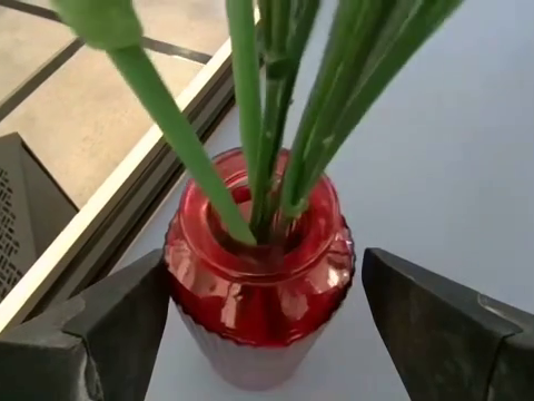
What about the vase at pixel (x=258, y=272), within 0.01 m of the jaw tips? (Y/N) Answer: N
